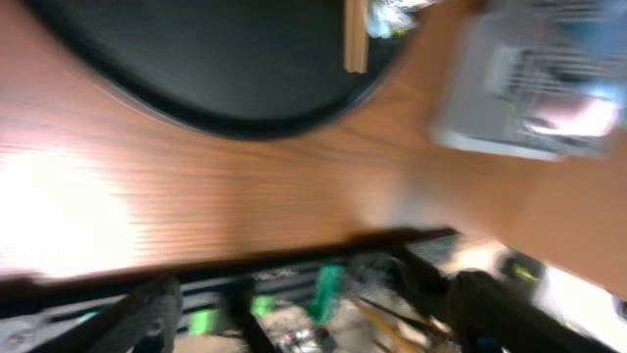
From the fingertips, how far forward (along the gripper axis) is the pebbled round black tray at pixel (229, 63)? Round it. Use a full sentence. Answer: In the pointing direction, the distance still to close between the jaws and the pebbled round black tray at pixel (229, 63) is 0.19 m.
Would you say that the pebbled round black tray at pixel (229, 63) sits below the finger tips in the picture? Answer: No.
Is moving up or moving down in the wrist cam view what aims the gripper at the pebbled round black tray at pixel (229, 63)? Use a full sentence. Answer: Going by the hand-eye camera, the hand must shift toward the pebbled round black tray at pixel (229, 63) up.
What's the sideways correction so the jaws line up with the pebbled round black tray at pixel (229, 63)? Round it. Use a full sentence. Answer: In the left-right direction, the pebbled round black tray at pixel (229, 63) is displaced from the claw by 0.07 m to the left.
